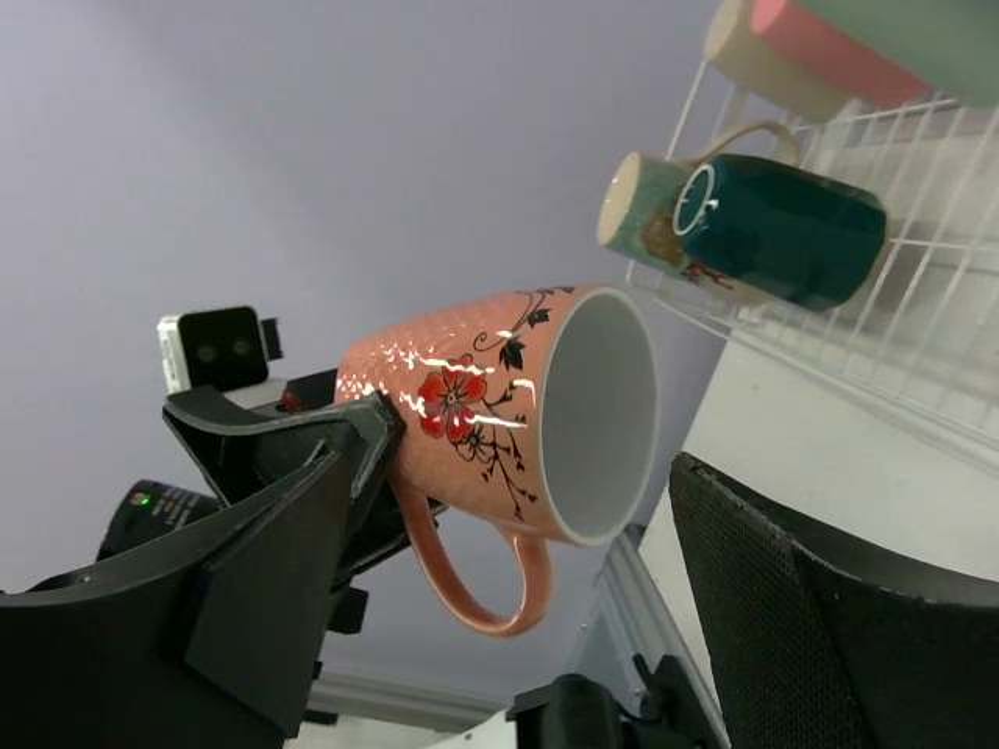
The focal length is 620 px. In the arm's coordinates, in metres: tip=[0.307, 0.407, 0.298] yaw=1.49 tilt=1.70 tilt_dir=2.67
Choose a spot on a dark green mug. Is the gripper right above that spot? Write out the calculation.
Dark green mug: at (781, 228)
Spot straight below the gripper: right of the picture
Offset right in the picture: about 0.056 m (as if seen from straight overhead; perspective puts the point's pixel left of the landing spot)
Offset up in the picture: about 0.245 m
Picture right, in the arm's axes = (cos(yaw), sin(yaw)) = (cos(1.49), sin(1.49)) = (0.081, 0.997)
Picture up, in the arm's axes = (-sin(yaw), cos(yaw)) = (-0.997, 0.081)
Move = offset right * picture right + offset up * picture up = 0.056 * (0.081, 0.997) + 0.245 * (-0.997, 0.081) = (-0.240, 0.076) m
Goal = tip + move = (0.307, 0.407) + (-0.240, 0.076) = (0.067, 0.483) m
Length of the move = sqrt((-0.240)^2 + 0.076^2) = 0.252 m
Lined up (within 0.02 m)? 0.252 >= 0.02, so no
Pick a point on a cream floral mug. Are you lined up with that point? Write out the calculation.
Cream floral mug: at (643, 211)
Spot straight below the gripper: right of the picture
Offset right in the picture: about 0.028 m (as if seen from straight overhead; perspective puts the point's pixel left of the landing spot)
Offset up in the picture: about 0.322 m
Picture right, in the arm's axes = (cos(yaw), sin(yaw)) = (cos(1.49), sin(1.49)) = (0.081, 0.997)
Picture up, in the arm's axes = (-sin(yaw), cos(yaw)) = (-0.997, 0.081)
Move = offset right * picture right + offset up * picture up = 0.028 * (0.081, 0.997) + 0.322 * (-0.997, 0.081) = (-0.319, 0.054) m
Goal = tip + move = (0.307, 0.407) + (-0.319, 0.054) = (-0.012, 0.461) m
Length of the move = sqrt((-0.319)^2 + 0.054^2) = 0.324 m
Lined up (within 0.02 m)? 0.324 >= 0.02, so no
